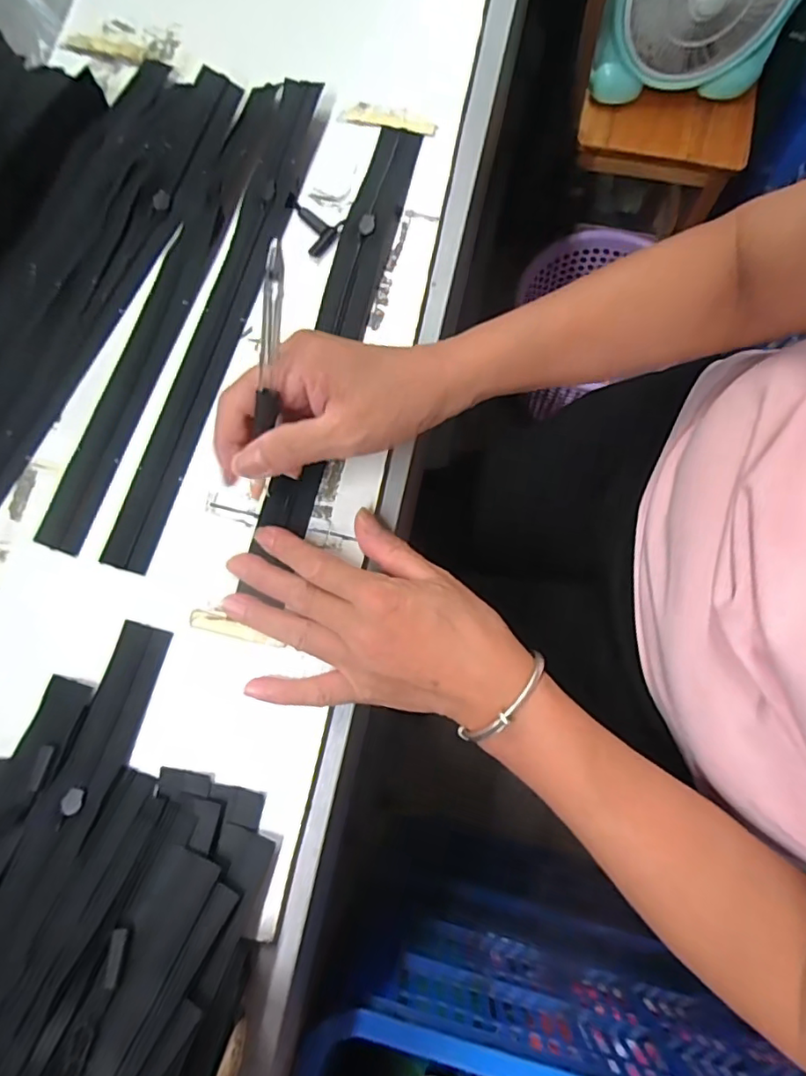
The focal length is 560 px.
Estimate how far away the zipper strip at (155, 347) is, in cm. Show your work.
Edges: (271, 85), (55, 549)
Physical span ≈ 33.9 cm
Span in pixels = √((271 - 55)² + (549 - 85)²) = 512 px
Distance = focal length × physical span / span in pixels = 560 × 33.9 / 512 = 37.1 cm
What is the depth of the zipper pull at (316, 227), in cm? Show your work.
Edges: (288, 203), (337, 239)
Physical span ≈ 4.1 cm
Span in pixels = √((337 - 288)² + (239 - 203)²) = 61 px
Distance = focal length × physical span / span in pixels = 560 × 4.1 / 61 = 37.6 cm
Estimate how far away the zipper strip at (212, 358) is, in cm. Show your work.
Edges: (311, 84), (124, 569)
Physical span ≈ 34.3 cm
Span in pixels = √((311 - 124)² + (569 - 84)²) = 520 px
Distance = focal length × physical span / span in pixels = 560 × 34.3 / 520 = 36.9 cm
